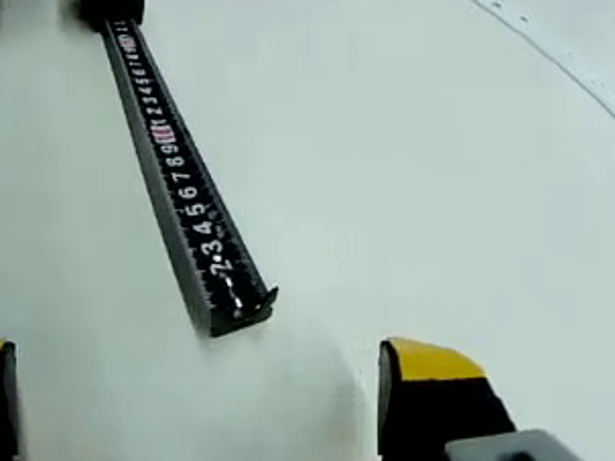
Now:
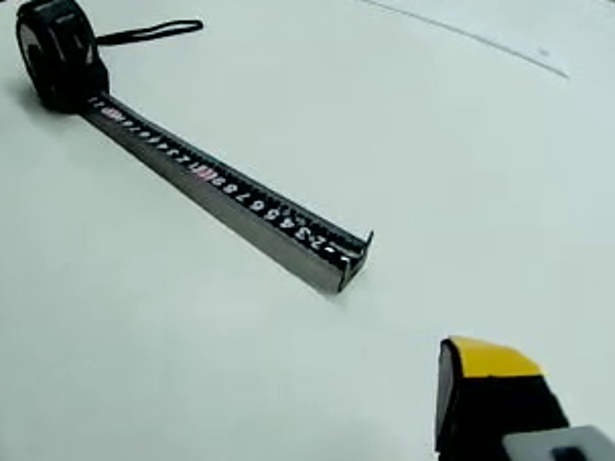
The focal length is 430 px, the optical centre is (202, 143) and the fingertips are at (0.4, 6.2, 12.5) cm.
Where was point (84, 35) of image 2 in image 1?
out of view
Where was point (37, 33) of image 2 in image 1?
out of view
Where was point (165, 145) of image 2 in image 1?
[149, 90]
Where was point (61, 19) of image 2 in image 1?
out of view
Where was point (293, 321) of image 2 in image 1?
[159, 351]
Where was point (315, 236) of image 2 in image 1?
[223, 258]
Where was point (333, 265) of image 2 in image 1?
[213, 305]
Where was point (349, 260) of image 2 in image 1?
[241, 307]
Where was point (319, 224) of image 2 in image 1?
[236, 245]
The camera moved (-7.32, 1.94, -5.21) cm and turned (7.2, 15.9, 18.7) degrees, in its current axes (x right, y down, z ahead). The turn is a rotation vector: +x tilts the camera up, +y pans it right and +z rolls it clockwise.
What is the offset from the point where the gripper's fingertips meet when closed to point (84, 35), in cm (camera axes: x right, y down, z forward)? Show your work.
Same point in image 1: out of view, so can't triangulate
Depth by eye: about 31.1 cm
Right of the camera: about -9.0 cm
Down from the camera: about -8.2 cm
Offset = (right, down, depth) - fingertips = (-9.0, -8.2, 31.1) - (0.4, 6.2, 12.5) = (-9.4, -14.4, 18.6) cm
Between the fingers? no
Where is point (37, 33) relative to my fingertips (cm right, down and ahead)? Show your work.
Same point in image 1: out of view, so can't triangulate
Depth by eye: about 30.4 cm
Right of the camera: about -12.6 cm
Down from the camera: about -8.4 cm
Offset = (right, down, depth) - fingertips = (-12.6, -8.4, 30.4) - (0.4, 6.2, 12.5) = (-13.0, -14.6, 17.9) cm
Between the fingers? no
